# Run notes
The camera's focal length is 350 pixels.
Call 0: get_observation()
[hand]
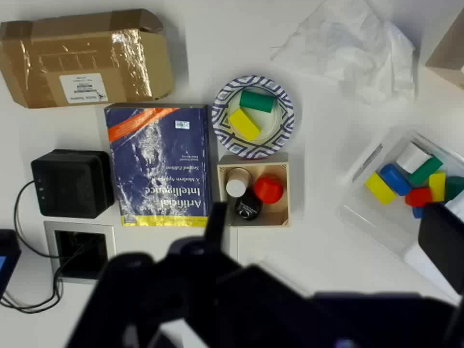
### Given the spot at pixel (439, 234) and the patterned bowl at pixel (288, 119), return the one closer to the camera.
The spot at pixel (439, 234) is closer to the camera.

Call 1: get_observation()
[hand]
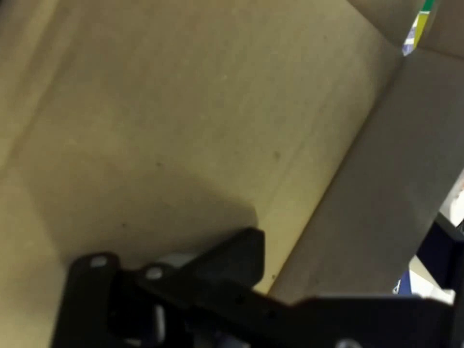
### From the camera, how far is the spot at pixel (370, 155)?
Depth: 161 millimetres.

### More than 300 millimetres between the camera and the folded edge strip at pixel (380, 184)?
No.

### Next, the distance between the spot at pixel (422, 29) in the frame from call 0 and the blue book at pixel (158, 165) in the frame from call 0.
Around 533 millimetres.

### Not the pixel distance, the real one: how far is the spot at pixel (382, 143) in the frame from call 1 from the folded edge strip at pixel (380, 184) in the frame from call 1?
My estimate is 19 millimetres.

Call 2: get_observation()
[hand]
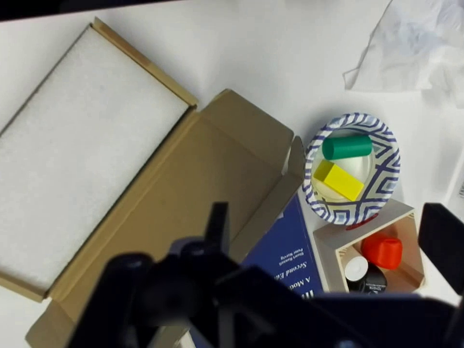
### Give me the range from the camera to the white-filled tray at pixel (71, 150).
I'd say 390 millimetres.

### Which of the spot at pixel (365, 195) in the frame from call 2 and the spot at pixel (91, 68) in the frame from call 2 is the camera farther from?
The spot at pixel (365, 195) in the frame from call 2, I'd say.

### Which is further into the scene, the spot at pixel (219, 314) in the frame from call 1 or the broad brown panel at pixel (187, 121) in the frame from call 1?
The broad brown panel at pixel (187, 121) in the frame from call 1 is further away.

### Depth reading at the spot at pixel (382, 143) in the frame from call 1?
The depth is 158 millimetres.

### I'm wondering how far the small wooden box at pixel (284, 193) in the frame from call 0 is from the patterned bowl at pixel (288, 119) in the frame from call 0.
Best guess: 157 millimetres.

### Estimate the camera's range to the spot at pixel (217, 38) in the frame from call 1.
122 millimetres, roughly.

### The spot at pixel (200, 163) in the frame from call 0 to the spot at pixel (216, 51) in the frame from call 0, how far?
About 211 millimetres apart.

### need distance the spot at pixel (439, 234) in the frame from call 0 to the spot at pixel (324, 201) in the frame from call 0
~594 millimetres

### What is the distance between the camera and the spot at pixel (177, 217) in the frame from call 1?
It's about 140 millimetres away.

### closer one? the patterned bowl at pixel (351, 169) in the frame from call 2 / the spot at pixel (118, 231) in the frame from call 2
The spot at pixel (118, 231) in the frame from call 2 is nearer.

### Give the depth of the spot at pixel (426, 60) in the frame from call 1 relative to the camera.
It's about 153 millimetres away.

